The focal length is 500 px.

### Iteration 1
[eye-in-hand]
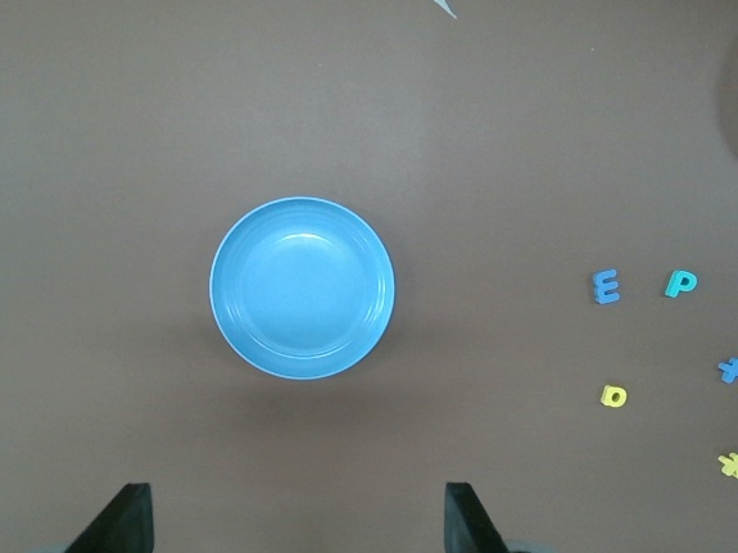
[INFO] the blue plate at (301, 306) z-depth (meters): 0.552

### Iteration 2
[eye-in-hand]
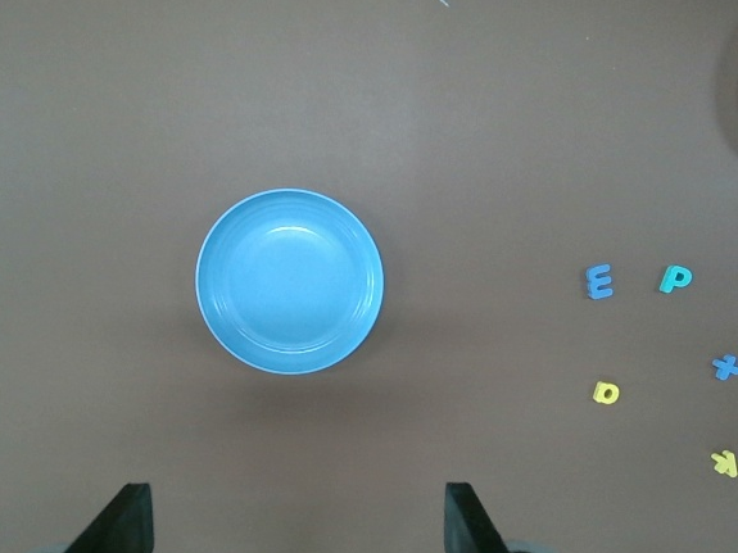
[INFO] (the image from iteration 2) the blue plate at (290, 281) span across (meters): 0.198
